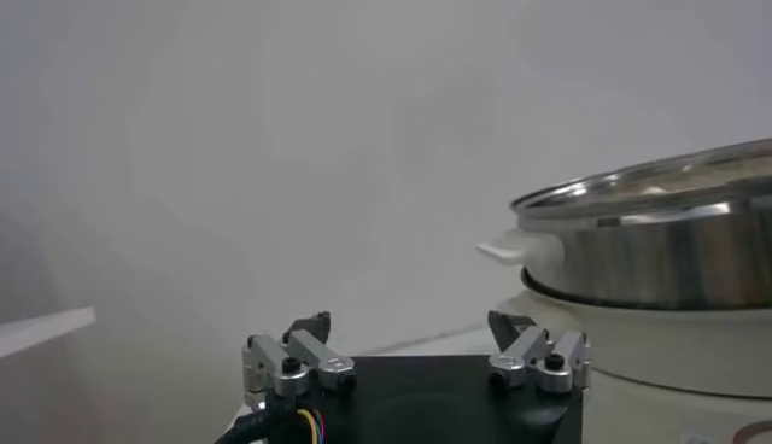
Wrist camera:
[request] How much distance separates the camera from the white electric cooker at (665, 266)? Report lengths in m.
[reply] 0.236
